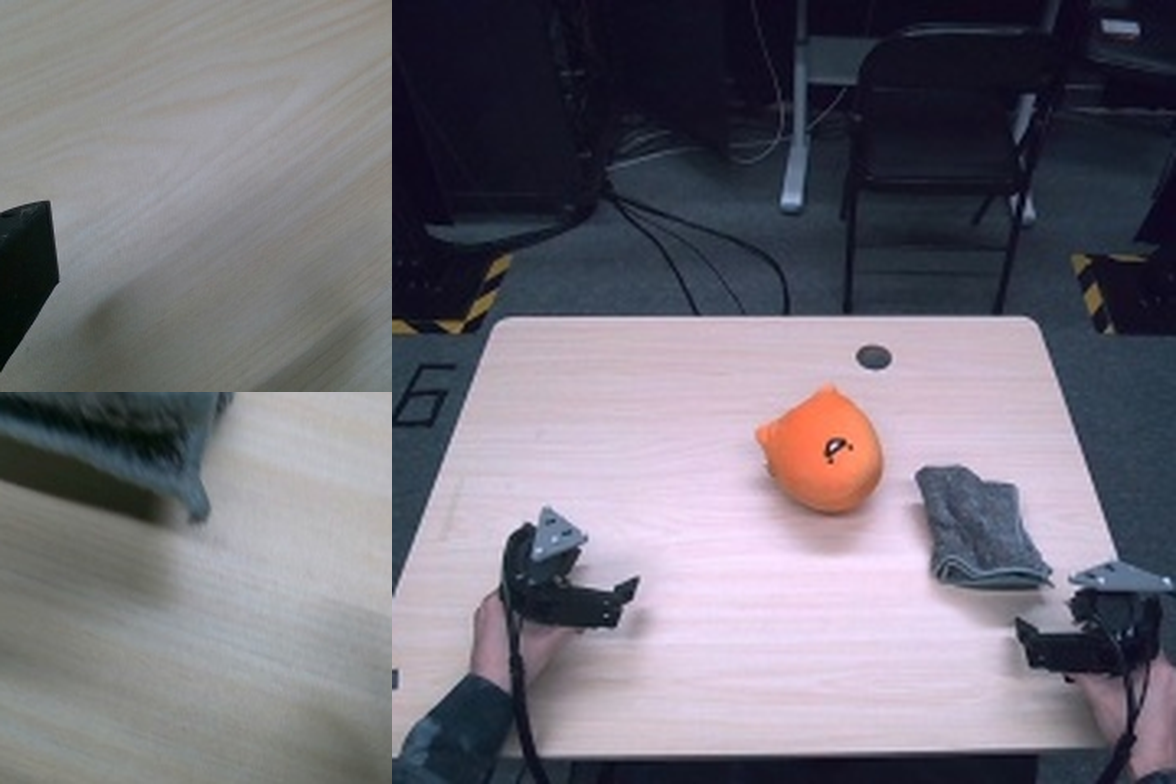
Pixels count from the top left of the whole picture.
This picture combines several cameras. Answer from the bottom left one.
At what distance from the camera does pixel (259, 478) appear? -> 13.2 cm
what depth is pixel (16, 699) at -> 10.1 cm
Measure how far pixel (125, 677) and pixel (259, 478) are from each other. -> 5.9 cm
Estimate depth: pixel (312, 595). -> 12.3 cm
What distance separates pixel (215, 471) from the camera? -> 13.0 cm
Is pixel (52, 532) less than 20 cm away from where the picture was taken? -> yes
